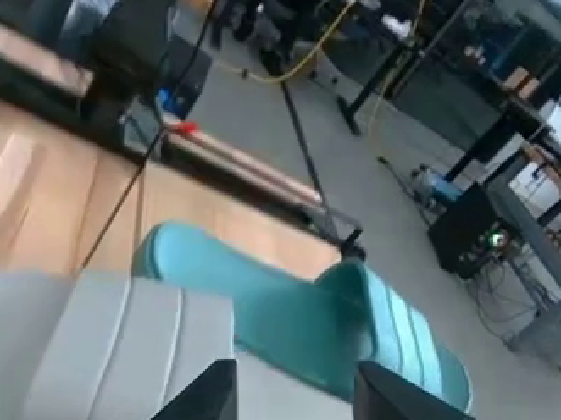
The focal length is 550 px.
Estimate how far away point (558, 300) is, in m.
3.232
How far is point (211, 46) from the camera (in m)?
4.024
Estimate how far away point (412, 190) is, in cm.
434.9
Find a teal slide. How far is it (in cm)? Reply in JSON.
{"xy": [317, 326], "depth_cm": 35.3}
